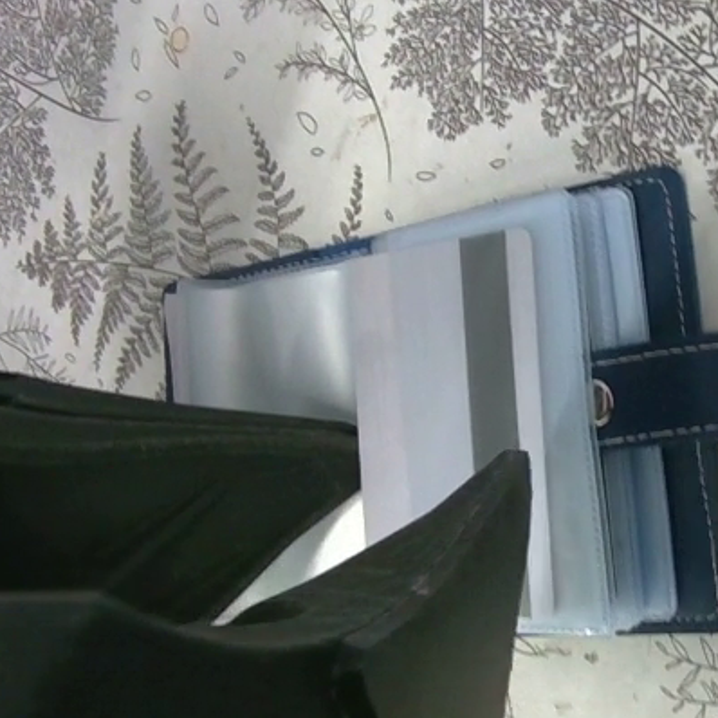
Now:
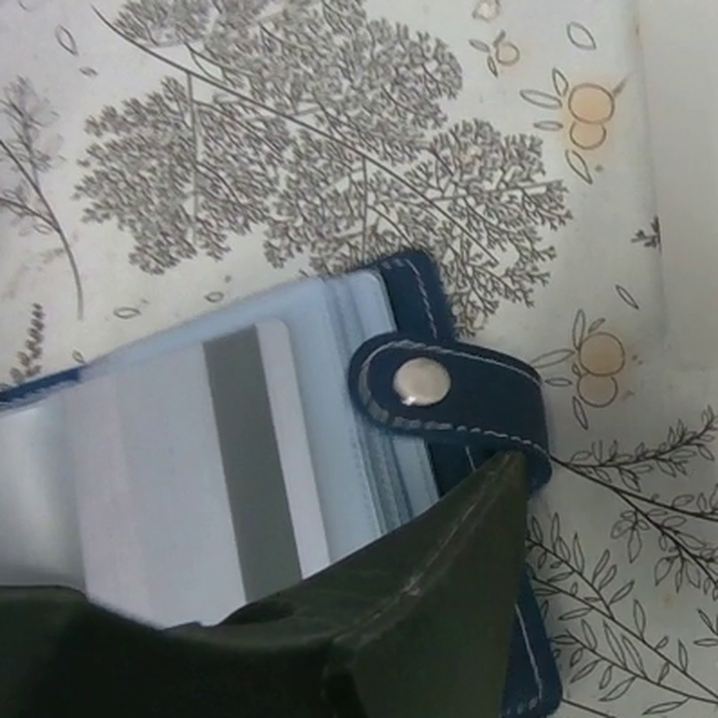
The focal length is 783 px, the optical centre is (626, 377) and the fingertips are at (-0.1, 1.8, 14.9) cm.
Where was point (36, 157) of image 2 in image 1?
[354, 27]
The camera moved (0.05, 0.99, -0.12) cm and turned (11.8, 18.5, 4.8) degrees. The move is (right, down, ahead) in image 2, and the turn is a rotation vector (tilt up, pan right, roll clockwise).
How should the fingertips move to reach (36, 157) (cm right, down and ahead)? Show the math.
In image 1: (354, 27)
Lens distortion: small
Without the rotation = (354, 27) rotated by (-11.8, -18.5, -4.8) degrees = (29, 198)
Shift in y = 198 - 157 = 41 px
Pixels from centre = 198 - 377 = -179 px
Depth = (focal length * move down - pixels from centre * move ahead) / shift = (783 * 0.99 - (-179) * (-0.12)) / 41 = (775.17 - 21.48) / 41 = 753.69 / 41 = 18.4 cm
Right of the camera ≈ -14.1 cm
Down from the camera ≈ -5.2 cm
From the fingertips = (right, down, depth) - fingertips = (-14.1, -5.2, 18.4) - (-0.1, 1.8, 14.9) = (-14.0, -7.0, 3.5) cm
Is that point where the fingertips would close? no
